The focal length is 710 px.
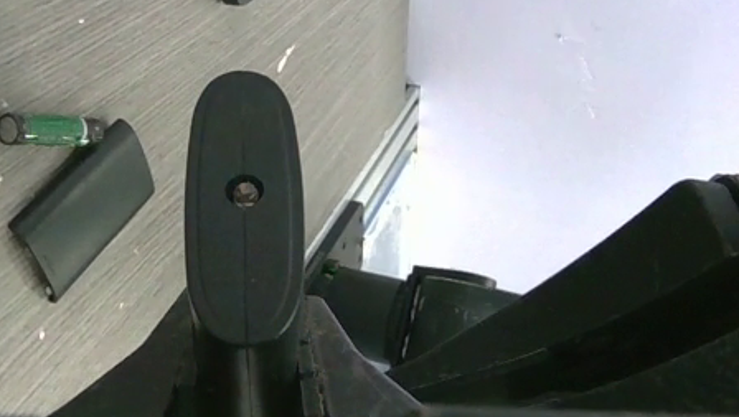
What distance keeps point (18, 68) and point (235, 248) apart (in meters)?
0.167

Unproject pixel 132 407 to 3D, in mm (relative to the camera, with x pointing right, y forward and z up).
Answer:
(-27, 79, -23)

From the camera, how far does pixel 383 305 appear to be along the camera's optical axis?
49.9cm

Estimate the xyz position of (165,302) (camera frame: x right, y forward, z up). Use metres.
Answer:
(-0.097, 0.328, -0.045)

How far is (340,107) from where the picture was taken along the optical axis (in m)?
0.528

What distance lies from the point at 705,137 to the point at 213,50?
1.729 feet

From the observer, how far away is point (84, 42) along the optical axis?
0.786 feet

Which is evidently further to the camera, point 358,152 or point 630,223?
point 358,152

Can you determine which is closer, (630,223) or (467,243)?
(630,223)

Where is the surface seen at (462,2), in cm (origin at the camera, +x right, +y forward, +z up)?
(8.3, 68.1, 19.1)

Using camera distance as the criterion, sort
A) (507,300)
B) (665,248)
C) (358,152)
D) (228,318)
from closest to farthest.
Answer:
(228,318) < (665,248) < (507,300) < (358,152)

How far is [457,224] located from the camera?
2.683 ft

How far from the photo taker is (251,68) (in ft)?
1.223

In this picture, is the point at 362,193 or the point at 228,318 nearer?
the point at 228,318

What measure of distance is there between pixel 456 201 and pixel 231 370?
2.387 ft

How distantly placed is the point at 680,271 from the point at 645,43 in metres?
0.557

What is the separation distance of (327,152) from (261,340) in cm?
44.3

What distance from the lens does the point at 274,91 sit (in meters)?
0.089

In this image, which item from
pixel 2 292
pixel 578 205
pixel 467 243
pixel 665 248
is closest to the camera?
pixel 665 248

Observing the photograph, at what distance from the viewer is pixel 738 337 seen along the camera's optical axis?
0.150m

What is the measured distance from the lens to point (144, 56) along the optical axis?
0.903ft

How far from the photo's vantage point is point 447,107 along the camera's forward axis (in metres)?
0.744

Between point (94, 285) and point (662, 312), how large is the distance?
7.92 inches
